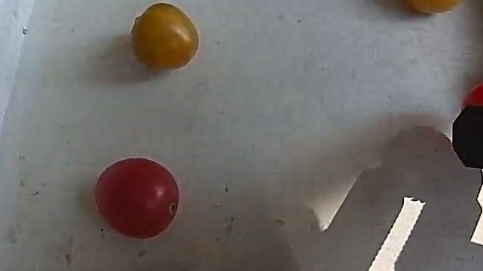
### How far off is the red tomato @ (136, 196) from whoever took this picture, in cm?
11.9 centimeters.

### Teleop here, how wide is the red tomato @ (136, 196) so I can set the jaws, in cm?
2.3 centimeters.

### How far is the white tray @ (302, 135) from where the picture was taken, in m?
0.150 meters.

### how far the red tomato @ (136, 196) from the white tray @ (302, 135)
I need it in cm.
5.9 centimeters.

